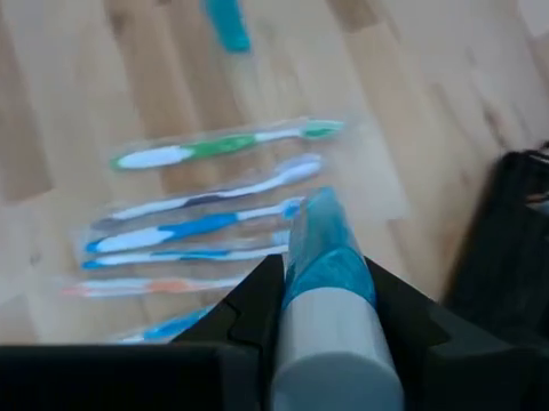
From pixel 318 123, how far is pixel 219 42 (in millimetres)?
107

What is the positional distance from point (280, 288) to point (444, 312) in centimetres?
3.4

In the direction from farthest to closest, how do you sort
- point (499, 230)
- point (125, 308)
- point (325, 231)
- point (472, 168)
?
point (125, 308), point (472, 168), point (499, 230), point (325, 231)

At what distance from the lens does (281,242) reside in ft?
0.922

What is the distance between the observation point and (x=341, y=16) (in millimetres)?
295

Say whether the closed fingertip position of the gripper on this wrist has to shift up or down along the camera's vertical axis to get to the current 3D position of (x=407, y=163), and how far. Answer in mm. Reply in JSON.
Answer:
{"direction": "up", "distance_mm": 51}

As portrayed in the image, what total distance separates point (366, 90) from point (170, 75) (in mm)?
159

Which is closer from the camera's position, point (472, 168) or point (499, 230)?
point (499, 230)

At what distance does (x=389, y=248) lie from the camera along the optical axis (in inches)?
10.90

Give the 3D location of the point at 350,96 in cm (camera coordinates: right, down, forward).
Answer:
(5.9, -8.5, 28.9)

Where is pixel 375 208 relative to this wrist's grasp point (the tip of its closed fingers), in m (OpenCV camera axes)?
(0.064, -0.017, 0.171)

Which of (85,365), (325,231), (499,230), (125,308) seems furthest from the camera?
(125,308)

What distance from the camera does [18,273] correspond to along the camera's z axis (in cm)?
30.8

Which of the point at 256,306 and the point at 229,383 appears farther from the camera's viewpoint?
the point at 256,306

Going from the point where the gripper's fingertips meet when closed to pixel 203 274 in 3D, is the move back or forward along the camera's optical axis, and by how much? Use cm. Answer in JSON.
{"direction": "forward", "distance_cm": 18.1}

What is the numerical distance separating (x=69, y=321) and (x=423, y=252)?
283 mm

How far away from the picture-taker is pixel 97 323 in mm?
297

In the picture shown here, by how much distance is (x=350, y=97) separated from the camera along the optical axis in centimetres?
28.9

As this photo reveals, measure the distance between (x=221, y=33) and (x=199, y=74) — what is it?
3.9 cm

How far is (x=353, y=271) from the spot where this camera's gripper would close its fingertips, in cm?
2.6

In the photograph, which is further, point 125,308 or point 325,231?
point 125,308

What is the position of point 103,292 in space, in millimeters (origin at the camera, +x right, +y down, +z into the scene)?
(-135, 69, 296)

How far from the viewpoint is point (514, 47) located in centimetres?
27.8

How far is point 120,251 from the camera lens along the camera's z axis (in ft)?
0.954

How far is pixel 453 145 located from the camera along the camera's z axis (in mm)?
278

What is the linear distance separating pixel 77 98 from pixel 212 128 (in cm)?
12.0

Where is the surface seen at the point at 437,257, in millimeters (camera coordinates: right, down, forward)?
(121, 39, 273)
